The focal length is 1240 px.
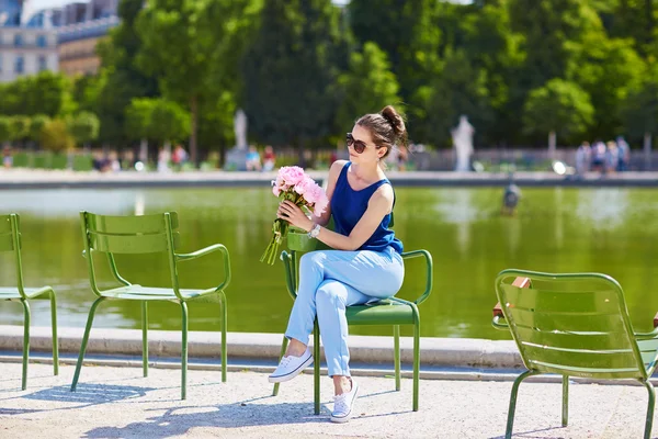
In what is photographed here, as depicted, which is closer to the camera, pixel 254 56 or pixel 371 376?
pixel 371 376

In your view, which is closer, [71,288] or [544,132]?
[71,288]

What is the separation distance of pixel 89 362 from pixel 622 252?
10772mm

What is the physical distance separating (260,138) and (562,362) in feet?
195

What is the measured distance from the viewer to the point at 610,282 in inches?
179

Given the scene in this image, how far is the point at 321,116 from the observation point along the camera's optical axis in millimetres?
62688

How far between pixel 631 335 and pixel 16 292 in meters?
3.36

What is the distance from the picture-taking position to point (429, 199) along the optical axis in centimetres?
3228

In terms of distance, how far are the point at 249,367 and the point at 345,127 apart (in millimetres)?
55656

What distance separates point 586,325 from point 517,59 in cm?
5944

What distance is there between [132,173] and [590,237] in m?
35.8

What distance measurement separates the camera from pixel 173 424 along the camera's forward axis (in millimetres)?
5473

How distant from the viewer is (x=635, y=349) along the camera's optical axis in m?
4.80

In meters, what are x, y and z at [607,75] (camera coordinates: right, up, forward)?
(13.65, 7.08, 61.06)

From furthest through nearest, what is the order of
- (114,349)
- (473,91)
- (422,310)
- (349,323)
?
1. (473,91)
2. (422,310)
3. (114,349)
4. (349,323)

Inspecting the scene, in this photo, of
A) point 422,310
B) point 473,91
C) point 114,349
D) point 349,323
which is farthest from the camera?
point 473,91

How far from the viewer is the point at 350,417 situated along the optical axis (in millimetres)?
5613

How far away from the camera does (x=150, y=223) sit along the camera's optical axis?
6.21 m

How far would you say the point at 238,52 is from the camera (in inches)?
2584

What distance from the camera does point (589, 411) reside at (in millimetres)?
5730

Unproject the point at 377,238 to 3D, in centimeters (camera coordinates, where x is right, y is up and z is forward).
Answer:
(24, -9, 609)

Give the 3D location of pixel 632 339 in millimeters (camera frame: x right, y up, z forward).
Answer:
(1161, -460, 4762)
